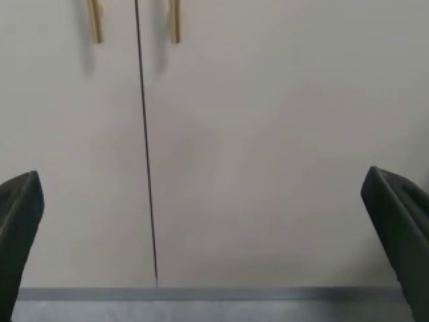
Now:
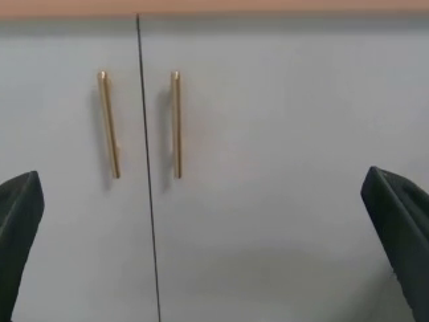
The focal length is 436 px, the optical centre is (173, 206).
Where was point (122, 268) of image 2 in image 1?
[110, 187]
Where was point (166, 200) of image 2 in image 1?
[161, 87]
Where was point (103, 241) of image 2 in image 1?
[87, 149]
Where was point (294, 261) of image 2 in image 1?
[314, 176]
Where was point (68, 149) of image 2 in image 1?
[38, 9]
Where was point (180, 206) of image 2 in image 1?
[178, 95]
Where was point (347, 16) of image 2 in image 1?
out of view
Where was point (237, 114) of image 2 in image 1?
out of view
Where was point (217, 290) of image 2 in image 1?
[223, 218]
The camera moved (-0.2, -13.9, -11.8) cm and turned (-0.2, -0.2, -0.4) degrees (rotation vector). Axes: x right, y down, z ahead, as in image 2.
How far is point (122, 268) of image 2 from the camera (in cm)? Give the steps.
Same point in image 1: (110, 187)
Lens distortion: small
Corrected for the turn = (110, 187) rotated by (0.2, 0.2, 0.4) degrees = (112, 185)
Parallax in y = 185 − 268 = -83 px
Pixels from centre = 185 − 206 = -21 px
Depth = (focal length × move down − pixels from centre × move ahead) ÷ parallax = (436 × (-13.9) − (-21) × (-11.8)) ÷ (-83) = (-6060.4 − 247.8) ÷ (-83) = -6308.2 ÷ (-83) = 76.0 cm
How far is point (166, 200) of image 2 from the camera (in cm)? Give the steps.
Same point in image 1: (161, 87)
Lens distortion: small
Corrected for the turn = (161, 87) rotated by (0.2, 0.2, 0.4) degrees = (163, 85)
Parallax in y = 85 − 200 = -115 px
Pixels from centre = 85 − 206 = -121 px
Depth = (focal length × move down − pixels from centre × move ahead) ÷ parallax = (436 × (-13.9) − (-121) × (-11.8)) ÷ (-115) = (-6060.4 − 1427.8) ÷ (-115) = -7488.2 ÷ (-115) = 65.1 cm
